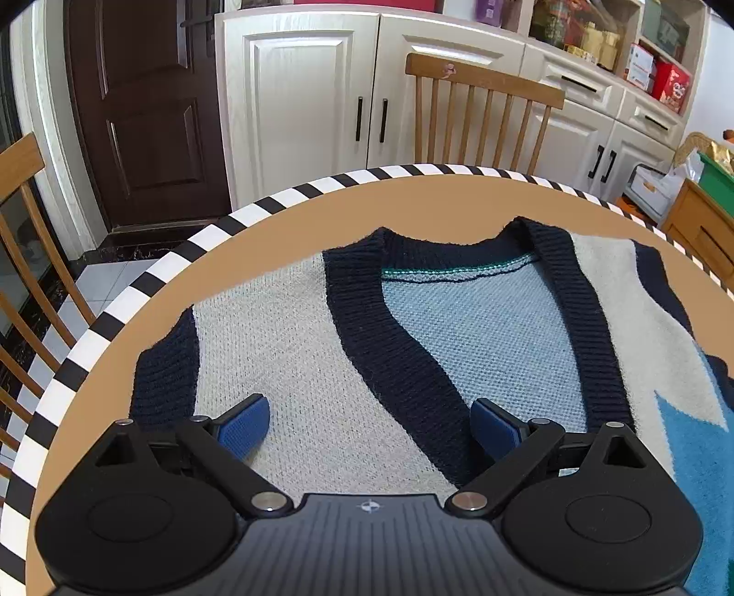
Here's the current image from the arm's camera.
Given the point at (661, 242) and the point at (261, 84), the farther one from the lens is the point at (261, 84).
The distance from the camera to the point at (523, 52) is 70.8 centimetres.
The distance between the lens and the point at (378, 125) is 91.3 centimetres.
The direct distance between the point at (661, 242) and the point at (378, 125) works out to 83.7 centimetres.
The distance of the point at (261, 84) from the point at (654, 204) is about 127.4 centimetres.
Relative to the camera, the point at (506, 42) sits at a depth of 69.2 centimetres.
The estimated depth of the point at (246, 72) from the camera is 76.1 centimetres.
